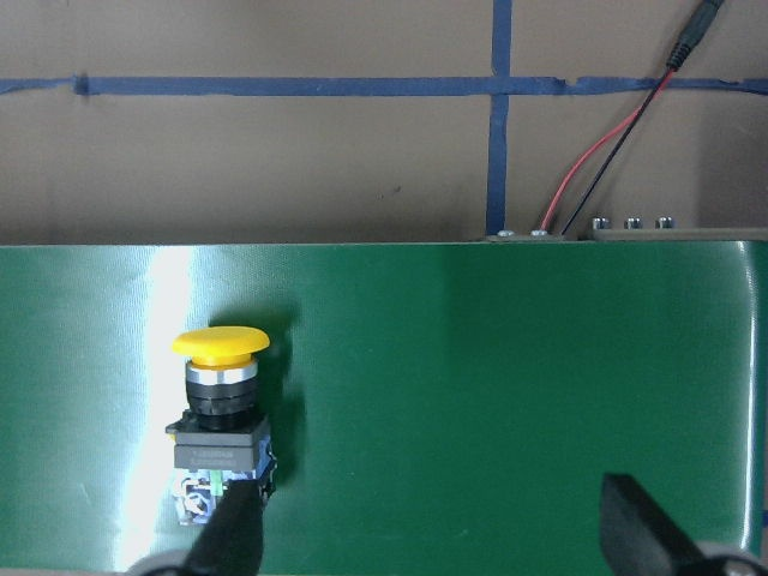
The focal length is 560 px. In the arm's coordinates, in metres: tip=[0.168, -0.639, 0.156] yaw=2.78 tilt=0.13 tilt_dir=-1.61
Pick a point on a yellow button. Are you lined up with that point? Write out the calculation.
Yellow button: at (222, 347)
Spot straight below the gripper: (422, 418)
Error right in the image ≈ -0.082 m
Error up in the image ≈ 0.035 m
Image right, in the arm's axes = (cos(yaw), sin(yaw)) = (cos(2.78), sin(2.78)) = (-0.935, 0.354)
Image up, in the arm's axes = (-sin(yaw), cos(yaw)) = (-0.354, -0.935)
Move = error right × image right + error up × image up = -0.082 × (-0.935, 0.354) + 0.035 × (-0.354, -0.935) = (0.064, -0.062) m
Target = tip + move = (0.168, -0.639) + (0.064, -0.062) = (0.232, -0.701) m
Distance to move = √(0.064² + (-0.062)²) = 0.089 m
Lined up (within 0.02 m)? 0.089 ≥ 0.02, so no
